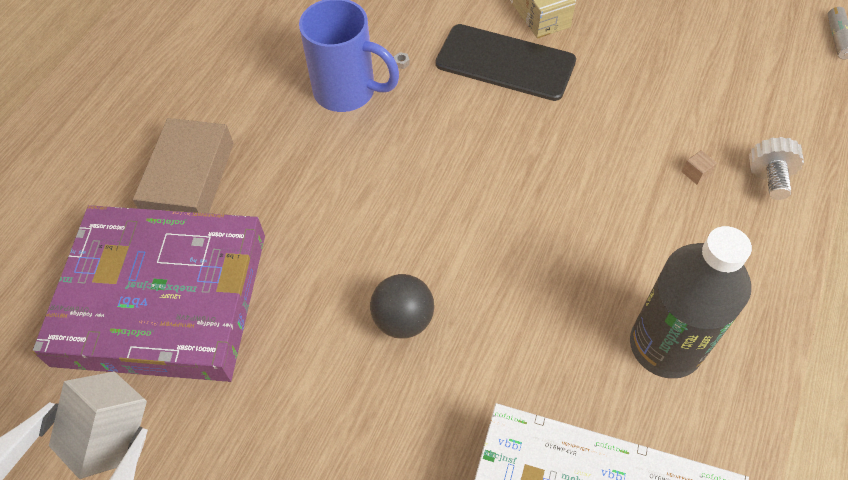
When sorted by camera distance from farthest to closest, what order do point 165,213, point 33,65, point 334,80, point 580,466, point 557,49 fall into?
point 33,65 → point 557,49 → point 334,80 → point 165,213 → point 580,466

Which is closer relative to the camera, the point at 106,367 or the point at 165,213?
the point at 106,367

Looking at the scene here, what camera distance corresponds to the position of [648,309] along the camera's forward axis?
24.55 inches

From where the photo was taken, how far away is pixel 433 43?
0.880m

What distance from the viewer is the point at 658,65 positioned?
857 mm

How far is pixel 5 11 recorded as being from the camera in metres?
2.233

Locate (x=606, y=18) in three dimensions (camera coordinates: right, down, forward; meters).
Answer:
(0.213, -0.259, 0.897)

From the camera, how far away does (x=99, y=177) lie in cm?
78.9

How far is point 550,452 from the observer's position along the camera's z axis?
580 millimetres

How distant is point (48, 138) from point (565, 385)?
23.35 inches

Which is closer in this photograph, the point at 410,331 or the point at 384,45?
the point at 410,331

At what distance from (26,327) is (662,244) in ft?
1.965

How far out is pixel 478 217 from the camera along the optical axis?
0.756 m

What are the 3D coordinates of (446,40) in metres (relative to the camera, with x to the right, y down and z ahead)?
(0.026, -0.227, 0.871)

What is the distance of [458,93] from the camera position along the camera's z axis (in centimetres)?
84.0

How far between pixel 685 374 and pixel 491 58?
0.402 metres

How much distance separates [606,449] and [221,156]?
0.465 m
